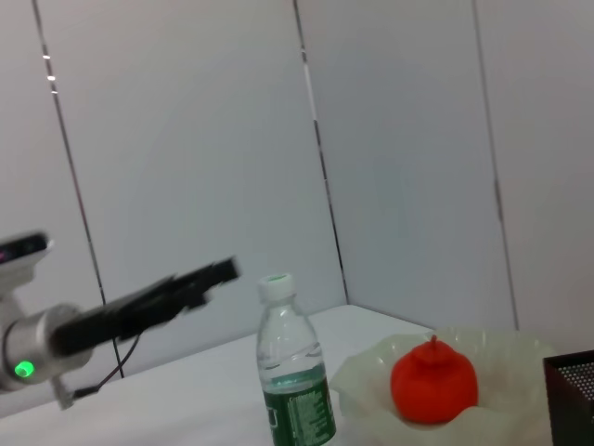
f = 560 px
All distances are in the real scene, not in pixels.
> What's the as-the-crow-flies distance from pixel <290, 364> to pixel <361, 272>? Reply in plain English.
I get 48.0 cm.
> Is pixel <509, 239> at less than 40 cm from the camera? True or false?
false
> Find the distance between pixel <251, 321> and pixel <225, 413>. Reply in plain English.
~29.1 cm
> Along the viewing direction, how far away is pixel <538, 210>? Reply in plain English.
The camera is 59.5 cm from pixel <538, 210>.
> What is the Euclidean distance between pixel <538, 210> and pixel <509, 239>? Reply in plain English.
Approximately 5.8 cm.
